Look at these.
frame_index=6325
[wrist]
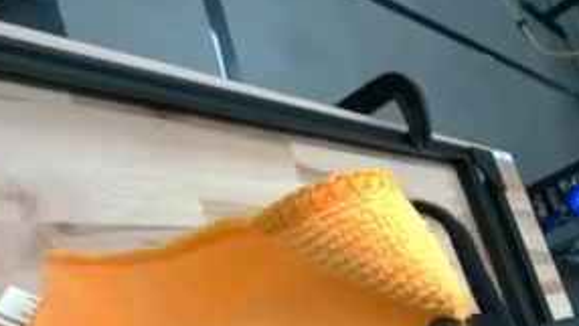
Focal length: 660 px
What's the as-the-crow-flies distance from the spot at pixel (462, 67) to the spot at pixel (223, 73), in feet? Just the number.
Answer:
5.8
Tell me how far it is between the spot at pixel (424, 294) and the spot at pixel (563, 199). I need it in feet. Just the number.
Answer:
9.9
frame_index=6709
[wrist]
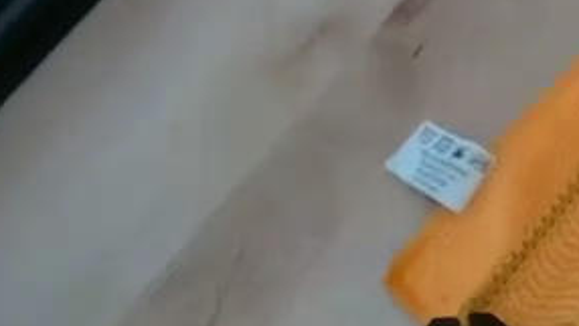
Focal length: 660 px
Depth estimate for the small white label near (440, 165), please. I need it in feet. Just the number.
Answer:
0.6
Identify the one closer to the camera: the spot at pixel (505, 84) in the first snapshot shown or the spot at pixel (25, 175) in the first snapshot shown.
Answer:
spot at pixel (25, 175) in the first snapshot shown
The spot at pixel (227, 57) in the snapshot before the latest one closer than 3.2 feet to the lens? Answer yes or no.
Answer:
no
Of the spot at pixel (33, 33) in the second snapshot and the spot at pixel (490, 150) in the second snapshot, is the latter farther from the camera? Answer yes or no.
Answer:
no
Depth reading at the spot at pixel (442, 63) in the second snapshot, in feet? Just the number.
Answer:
0.7
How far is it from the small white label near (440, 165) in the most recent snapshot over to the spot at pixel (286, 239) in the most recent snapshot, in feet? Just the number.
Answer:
0.2
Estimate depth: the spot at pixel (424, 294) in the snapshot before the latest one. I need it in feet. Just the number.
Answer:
0.4
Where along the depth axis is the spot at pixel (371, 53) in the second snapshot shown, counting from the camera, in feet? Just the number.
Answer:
0.7
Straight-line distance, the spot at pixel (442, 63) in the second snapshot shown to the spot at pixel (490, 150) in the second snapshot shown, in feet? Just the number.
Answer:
0.1
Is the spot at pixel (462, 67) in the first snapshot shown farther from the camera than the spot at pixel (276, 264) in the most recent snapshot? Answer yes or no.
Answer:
yes
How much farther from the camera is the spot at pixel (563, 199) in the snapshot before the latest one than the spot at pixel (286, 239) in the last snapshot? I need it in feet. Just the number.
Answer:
8.7
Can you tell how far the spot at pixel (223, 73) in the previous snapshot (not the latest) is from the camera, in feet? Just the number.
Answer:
6.7
